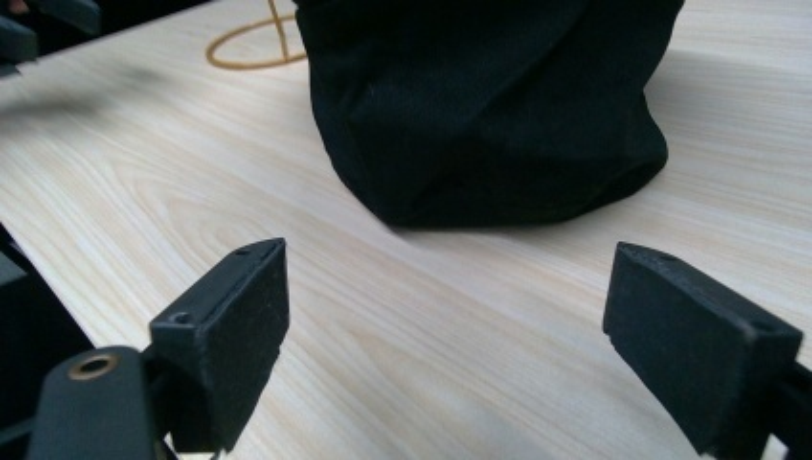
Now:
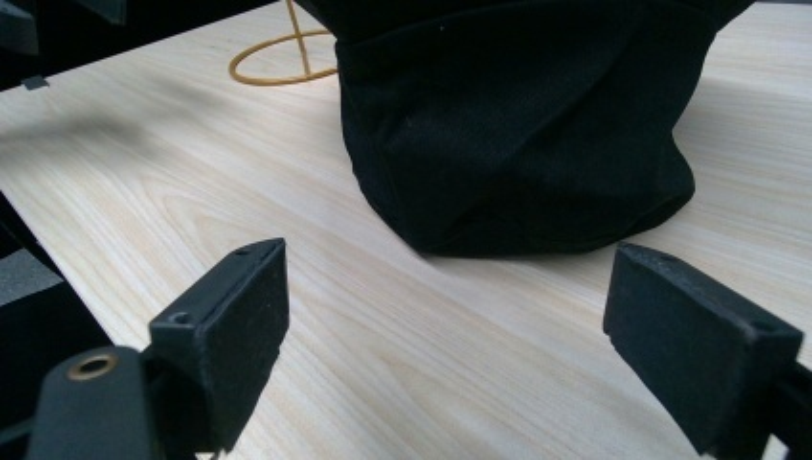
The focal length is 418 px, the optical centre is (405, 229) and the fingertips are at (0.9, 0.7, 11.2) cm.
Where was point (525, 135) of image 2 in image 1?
[487, 98]
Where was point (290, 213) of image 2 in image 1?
[263, 193]
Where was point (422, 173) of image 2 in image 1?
[386, 142]
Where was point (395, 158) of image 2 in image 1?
[360, 127]
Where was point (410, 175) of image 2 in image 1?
[375, 145]
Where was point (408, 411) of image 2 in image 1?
[386, 391]
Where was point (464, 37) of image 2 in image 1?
out of view
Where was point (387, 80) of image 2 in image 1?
[348, 47]
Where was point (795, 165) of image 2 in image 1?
[768, 134]
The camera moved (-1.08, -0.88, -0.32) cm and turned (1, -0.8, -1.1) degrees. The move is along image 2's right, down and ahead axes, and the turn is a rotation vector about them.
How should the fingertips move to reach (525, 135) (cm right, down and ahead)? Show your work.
In image 1: (487, 98)
Lens distortion: small
With the camera's turn undone = (487, 98) rotated by (-1, 0.8, 1.1) degrees = (495, 107)
Shift in x = 495 - 525 = -30 px
Pixels from centre = 495 - 405 = 90 px
Depth = (focal length × move right - pixels from centre × move ahead) / shift = (418 × (-1.08) - 90 × (-0.32)) / (-30) = (-451.44 - (-28.8)) / (-30) = -422.64 / (-30) = 14.1 cm
Right of the camera = (x - centre x) × depth / focal length = (525 - 405) × 14.1 / 418 = 4.0 cm
Down from the camera = (y - centre y) × depth / focal length = (135 - 229) × 14.1 / 418 = -3.2 cm
Offset = (right, down, depth) - fingertips = (4.0, -3.2, 14.1) - (0.9, 0.7, 11.2) = (3.1, -3.9, 2.9) cm
Would the fingertips close on that exact spot? no
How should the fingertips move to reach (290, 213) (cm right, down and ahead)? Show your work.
In image 1: (263, 193)
Lens distortion: small
With the camera's turn undone = (263, 193) rotated by (-1, 0.8, 1.1) degrees = (270, 198)
Shift in x = 270 - 290 = -20 px
Pixels from centre = 270 - 405 = -135 px
Depth = (focal length × move right - pixels from centre × move ahead) / shift = (418 × (-1.08) - (-135) × (-0.32)) / (-20) = (-451.44 - 43.2) / (-20) = -494.64 / (-20) = 24.7 cm
Right of the camera = (x - centre x) × depth / focal length = (290 - 405) × 24.7 / 418 = -6.8 cm
Down from the camera = (y - centre y) × depth / focal length = (213 - 229) × 24.7 / 418 = -0.9 cm
Offset = (right, down, depth) - fingertips = (-6.8, -0.9, 24.7) - (0.9, 0.7, 11.2) = (-7.7, -1.6, 13.5) cm
Would the fingertips close on that exact spot? no
